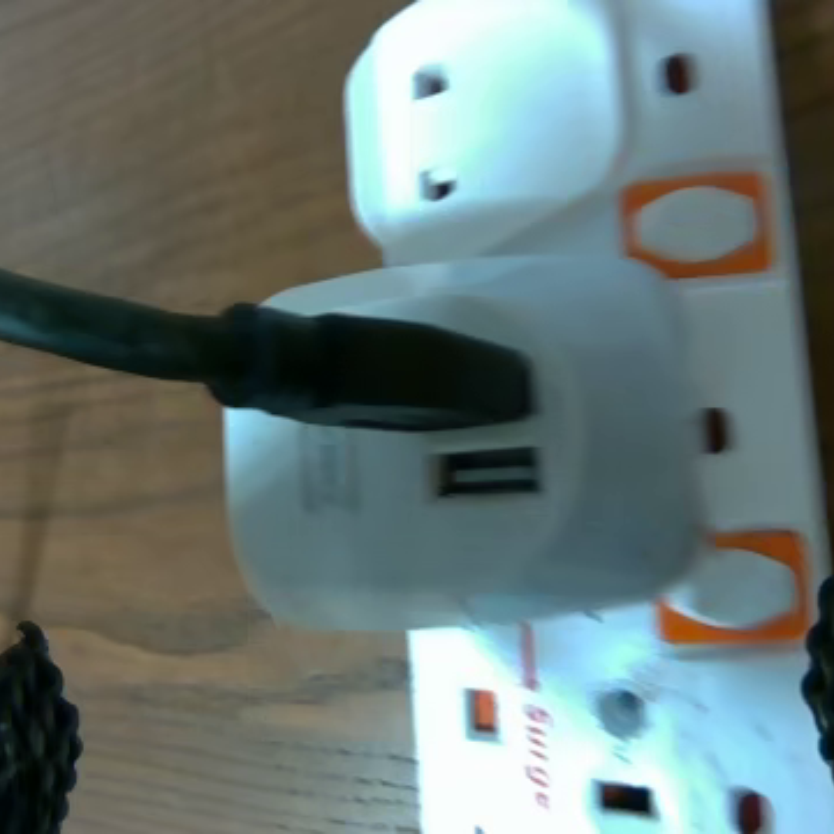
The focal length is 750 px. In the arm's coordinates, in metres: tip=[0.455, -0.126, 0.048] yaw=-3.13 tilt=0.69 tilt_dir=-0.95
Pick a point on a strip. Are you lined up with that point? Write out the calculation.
Strip: pixel (443, 742)
Where the gripper would land if it went straight down: (495, 646)
Gap right in the image ≈ -0.010 m
Gap up in the image ≈ -0.017 m
Image right, in the arm's axes = (cos(yaw), sin(yaw)) = (cos(-3.13), sin(-3.13)) = (-1.000, -0.012)
Image up, in the arm's axes = (-sin(yaw), cos(yaw)) = (0.012, -1.000)
Move = gap right · image right + gap up · image up = -0.010 · (-1.000, -0.012) + (-0.017) · (0.012, -1.000) = (0.010, 0.017) m
New position = tip + move = (0.455, -0.126) + (0.010, 0.017) = (0.465, -0.109) m
Length of the move = √(0.010² + 0.017²) = 0.01972 m
Lined up (within 0.02 m)? 0.01972 < 0.02, so yes
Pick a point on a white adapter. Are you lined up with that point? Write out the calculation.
White adapter: pixel (466, 473)
Where the gripper would land if it went straight down: (495, 646)
Gap right in the image ≈ 0.009 m, after correcting for the viewing angle (in raw pixels, the point is left of the landing spot)
Gap up in the image ≈ 0.027 m
Image right, in the arm's axes = (cos(yaw), sin(yaw)) = (cos(-3.13), sin(-3.13)) = (-1.000, -0.012)
Image up, in the arm's axes = (-sin(yaw), cos(yaw)) = (0.012, -1.000)
Move = gap right · image right + gap up · image up = 0.009 · (-1.000, -0.012) + 0.027 · (0.012, -1.000) = (-0.009, -0.027) m
New position = tip + move = (0.455, -0.126) + (-0.009, -0.027) = (0.446, -0.153) m
Length of the move = √((-0.009)² + (-0.027)²) = 0.028 m
Lined up (within 0.02 m)? 0.028 ≥ 0.02, so no
